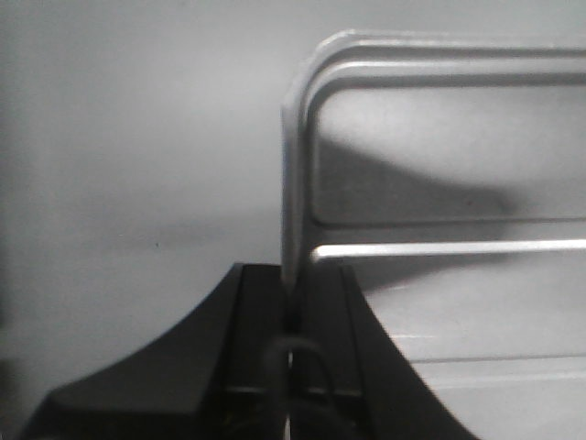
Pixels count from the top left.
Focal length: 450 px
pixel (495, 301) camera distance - 0.161 meters
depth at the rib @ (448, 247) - 0.152 meters
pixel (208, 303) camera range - 0.095 meters
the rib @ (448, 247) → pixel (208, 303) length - 0.092 meters
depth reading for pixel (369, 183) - 0.144 meters
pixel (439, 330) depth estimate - 0.164 meters
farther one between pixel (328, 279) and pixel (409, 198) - pixel (409, 198)
